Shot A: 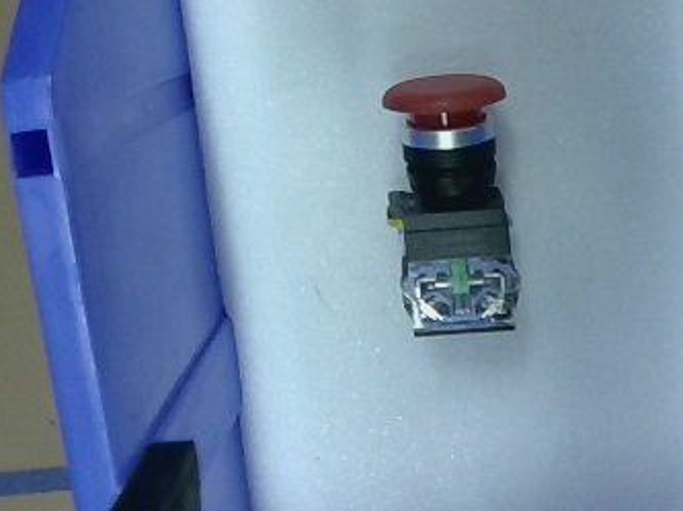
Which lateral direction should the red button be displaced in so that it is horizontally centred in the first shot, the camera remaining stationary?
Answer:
left
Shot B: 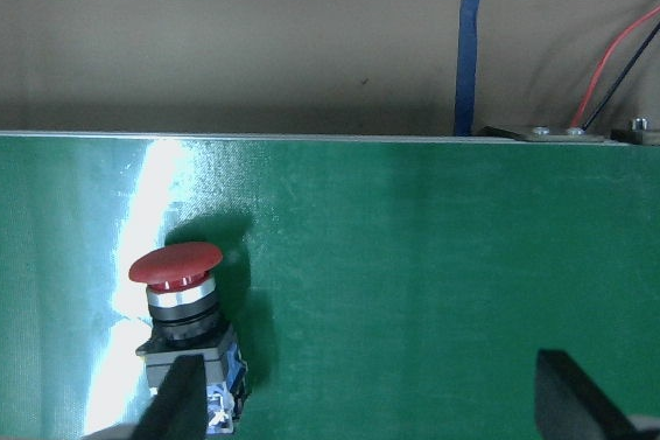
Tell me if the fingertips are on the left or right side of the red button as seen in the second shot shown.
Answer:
right
